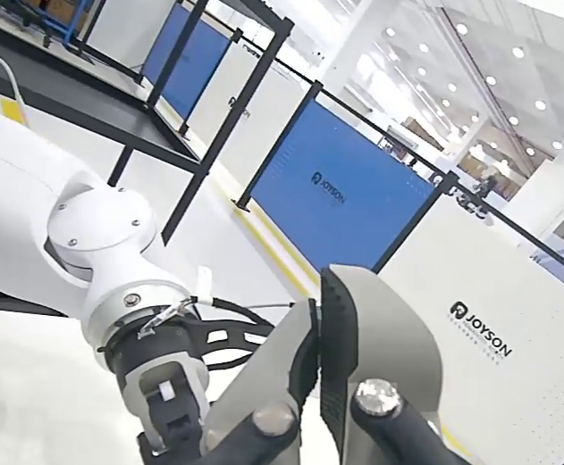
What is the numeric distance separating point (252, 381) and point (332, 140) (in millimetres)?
2028

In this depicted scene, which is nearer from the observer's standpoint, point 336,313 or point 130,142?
point 336,313

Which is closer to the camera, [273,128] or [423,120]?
[273,128]

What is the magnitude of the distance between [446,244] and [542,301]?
386 millimetres

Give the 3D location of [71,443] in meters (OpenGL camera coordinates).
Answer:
(-0.196, -0.194, -0.411)

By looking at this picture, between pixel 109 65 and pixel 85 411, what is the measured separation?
259.1 centimetres

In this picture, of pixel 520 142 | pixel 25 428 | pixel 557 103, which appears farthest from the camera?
pixel 520 142

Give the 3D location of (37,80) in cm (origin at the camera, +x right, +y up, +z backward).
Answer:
(-37.5, 23.3, -71.3)

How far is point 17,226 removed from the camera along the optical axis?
28.7 cm

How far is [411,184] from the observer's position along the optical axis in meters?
1.77

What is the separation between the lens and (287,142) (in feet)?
7.29

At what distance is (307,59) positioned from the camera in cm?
453.0

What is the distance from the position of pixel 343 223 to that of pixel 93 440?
1.64 m

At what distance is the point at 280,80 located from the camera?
90.77 inches

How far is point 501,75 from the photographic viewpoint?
414.4cm

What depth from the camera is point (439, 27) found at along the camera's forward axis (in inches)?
161.13

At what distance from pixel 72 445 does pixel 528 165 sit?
16.141ft

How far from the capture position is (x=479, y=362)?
1383 millimetres

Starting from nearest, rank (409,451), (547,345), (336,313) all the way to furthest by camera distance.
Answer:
1. (409,451)
2. (336,313)
3. (547,345)

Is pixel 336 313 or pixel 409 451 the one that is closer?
pixel 409 451

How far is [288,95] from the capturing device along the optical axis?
7.443 feet

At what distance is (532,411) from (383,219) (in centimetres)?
94.6

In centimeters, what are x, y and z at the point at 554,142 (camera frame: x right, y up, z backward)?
(283.3, 97.5, -424.6)
